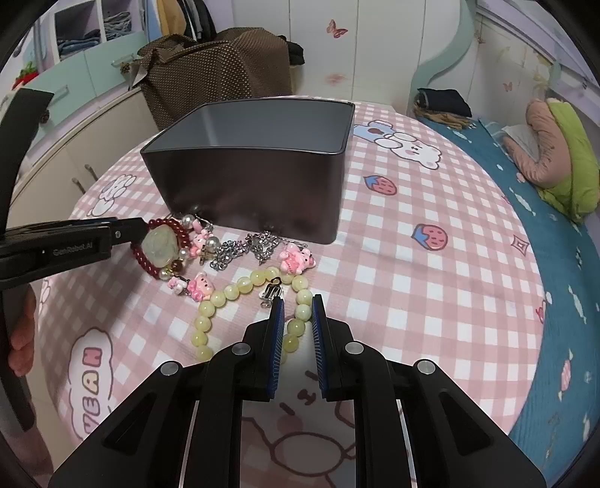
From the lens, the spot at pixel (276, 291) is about 13.5 centimetres away.
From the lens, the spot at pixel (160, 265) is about 14.0 centimetres away.
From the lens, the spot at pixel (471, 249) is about 14.6 centimetres away.
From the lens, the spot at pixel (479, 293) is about 12.4 centimetres away.
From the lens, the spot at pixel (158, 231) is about 15.6 centimetres away.
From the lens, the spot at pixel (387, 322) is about 12.0 centimetres away.
